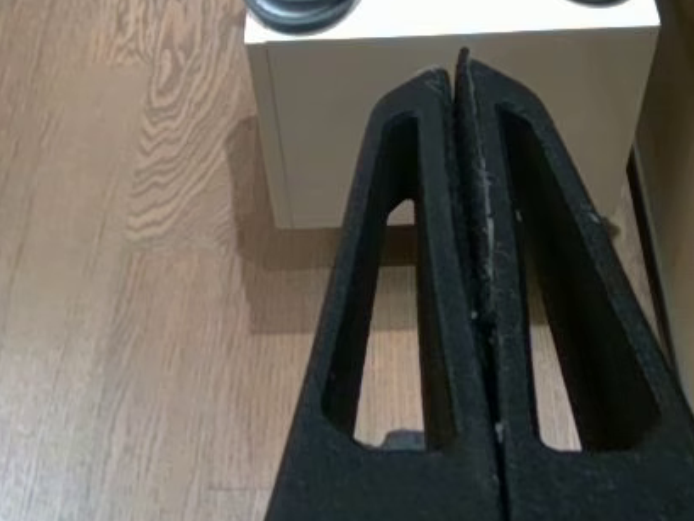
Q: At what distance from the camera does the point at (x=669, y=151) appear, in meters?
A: 1.162
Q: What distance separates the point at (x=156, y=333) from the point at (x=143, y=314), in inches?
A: 1.2
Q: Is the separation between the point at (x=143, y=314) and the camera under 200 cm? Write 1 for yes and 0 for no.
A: 1
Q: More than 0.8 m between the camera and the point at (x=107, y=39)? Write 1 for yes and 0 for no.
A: 1
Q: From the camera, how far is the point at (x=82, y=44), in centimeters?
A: 154.0
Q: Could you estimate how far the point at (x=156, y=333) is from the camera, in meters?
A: 1.285
